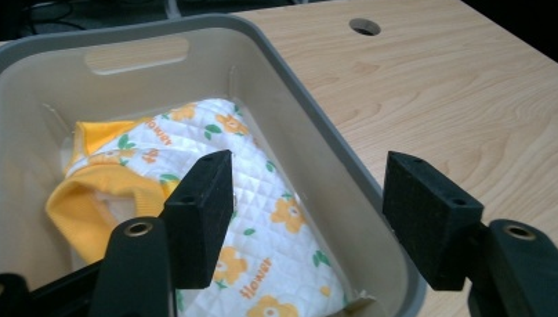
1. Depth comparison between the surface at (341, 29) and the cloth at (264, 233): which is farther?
The surface at (341, 29)
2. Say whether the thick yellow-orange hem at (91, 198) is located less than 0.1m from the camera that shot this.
No
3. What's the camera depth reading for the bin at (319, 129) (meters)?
Roughly 0.205m
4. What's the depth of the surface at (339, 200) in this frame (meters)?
Roughly 0.207m
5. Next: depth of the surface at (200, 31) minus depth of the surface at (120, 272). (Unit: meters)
Roughly 0.208m
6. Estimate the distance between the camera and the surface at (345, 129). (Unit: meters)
Roughly 0.320m
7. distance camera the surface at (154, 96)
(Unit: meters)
Roughly 0.286m
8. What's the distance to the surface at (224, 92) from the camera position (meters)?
Roughly 0.315m
